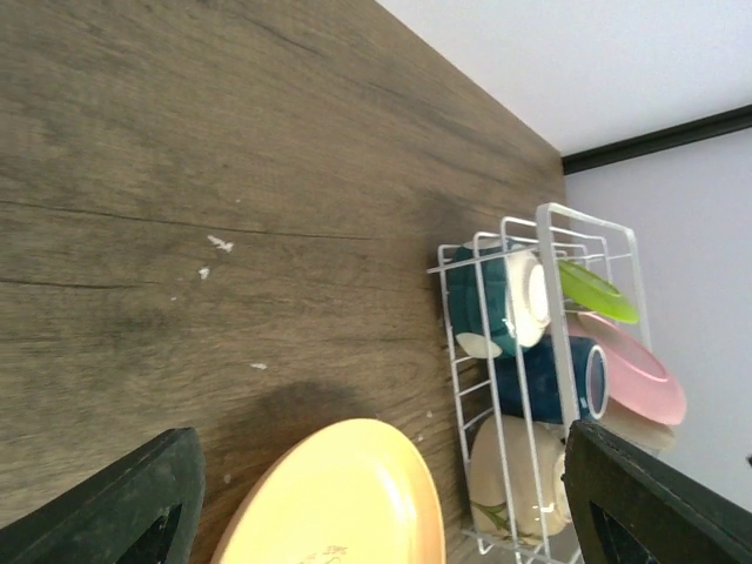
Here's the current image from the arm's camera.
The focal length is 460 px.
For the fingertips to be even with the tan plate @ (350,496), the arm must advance 5.4 in.
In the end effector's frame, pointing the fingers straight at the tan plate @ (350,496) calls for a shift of 0.8 in to the left and 6.8 in down.
